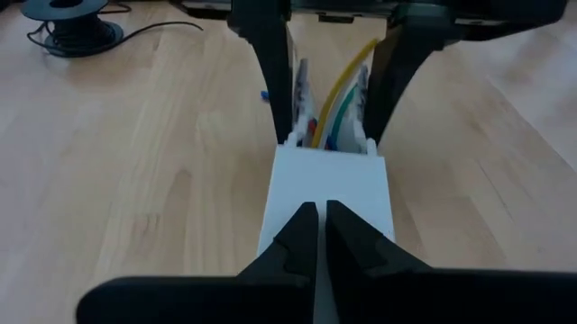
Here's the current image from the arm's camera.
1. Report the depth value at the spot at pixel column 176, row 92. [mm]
The camera is 225 millimetres from the spot at pixel column 176, row 92.
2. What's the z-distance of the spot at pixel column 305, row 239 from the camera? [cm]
It's roughly 7.3 centimetres from the lens.
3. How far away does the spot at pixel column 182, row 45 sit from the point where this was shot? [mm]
262 millimetres or so.
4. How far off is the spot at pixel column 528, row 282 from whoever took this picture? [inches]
Somewhere near 1.4 inches.
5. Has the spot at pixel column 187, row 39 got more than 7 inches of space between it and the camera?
yep
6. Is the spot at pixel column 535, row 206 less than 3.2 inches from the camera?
nope
